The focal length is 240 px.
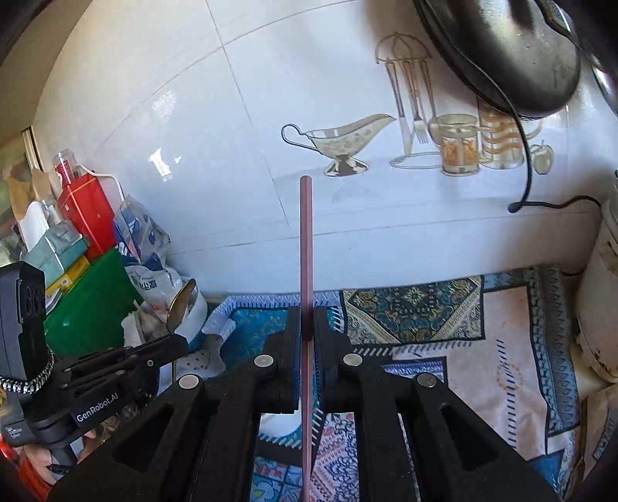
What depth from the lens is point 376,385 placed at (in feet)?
0.200

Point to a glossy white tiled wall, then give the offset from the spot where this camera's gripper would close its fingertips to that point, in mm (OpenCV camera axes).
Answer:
[231, 135], offset (-95, -196, 148)

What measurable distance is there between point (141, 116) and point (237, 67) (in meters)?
0.197

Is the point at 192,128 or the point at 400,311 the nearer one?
the point at 192,128

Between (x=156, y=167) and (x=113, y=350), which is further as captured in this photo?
(x=156, y=167)

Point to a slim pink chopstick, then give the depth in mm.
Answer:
[305,239], 135 mm

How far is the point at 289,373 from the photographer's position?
0.234ft

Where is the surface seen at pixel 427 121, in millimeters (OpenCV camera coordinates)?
(141, -151, 209)

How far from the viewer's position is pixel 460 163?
0.735 ft

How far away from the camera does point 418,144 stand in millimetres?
229

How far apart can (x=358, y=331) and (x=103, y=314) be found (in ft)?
1.745

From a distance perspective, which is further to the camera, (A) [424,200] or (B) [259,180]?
(B) [259,180]

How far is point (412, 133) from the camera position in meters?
0.223

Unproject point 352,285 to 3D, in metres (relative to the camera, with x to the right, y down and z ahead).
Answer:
(0.083, 0.050, 0.386)

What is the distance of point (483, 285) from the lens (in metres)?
0.300

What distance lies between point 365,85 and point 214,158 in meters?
0.224

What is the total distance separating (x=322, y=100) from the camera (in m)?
0.227

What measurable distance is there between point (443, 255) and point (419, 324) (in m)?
0.124

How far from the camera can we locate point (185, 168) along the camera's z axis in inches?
12.73
